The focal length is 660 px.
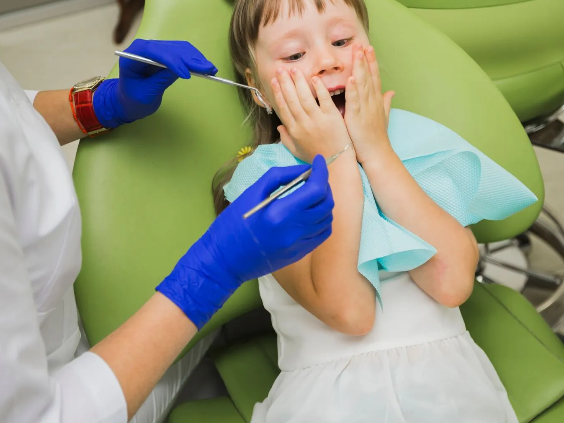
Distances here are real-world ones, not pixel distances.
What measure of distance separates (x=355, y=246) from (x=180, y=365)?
1.32ft

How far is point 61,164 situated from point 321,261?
1.27 ft

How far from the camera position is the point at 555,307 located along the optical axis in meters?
1.86

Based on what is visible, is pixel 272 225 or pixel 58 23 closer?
pixel 272 225

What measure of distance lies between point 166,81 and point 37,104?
277mm

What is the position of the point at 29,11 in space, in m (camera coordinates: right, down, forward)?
(-1.43, -1.13, 3.65)

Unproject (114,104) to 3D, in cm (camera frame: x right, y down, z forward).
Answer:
(-27, -17, 105)

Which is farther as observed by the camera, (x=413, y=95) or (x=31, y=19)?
(x=31, y=19)

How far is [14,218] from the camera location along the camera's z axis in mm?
702

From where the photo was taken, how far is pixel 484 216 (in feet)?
3.52

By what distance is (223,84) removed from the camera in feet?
3.82

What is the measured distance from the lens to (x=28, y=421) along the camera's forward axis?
2.22 feet

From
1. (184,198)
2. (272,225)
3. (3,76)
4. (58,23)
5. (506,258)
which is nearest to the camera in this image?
(272,225)

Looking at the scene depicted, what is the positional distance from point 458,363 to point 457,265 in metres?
0.14

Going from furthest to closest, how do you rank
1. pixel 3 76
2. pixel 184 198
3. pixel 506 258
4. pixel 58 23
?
pixel 58 23, pixel 506 258, pixel 184 198, pixel 3 76

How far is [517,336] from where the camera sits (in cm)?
114

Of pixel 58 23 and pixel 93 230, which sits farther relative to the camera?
pixel 58 23

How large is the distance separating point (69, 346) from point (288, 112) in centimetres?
48

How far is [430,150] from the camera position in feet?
3.54

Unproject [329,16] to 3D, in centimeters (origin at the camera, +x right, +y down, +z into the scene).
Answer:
(7, -31, 105)

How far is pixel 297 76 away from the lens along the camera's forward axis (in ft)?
3.34

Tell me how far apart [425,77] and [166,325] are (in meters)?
0.68

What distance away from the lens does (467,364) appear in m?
0.99
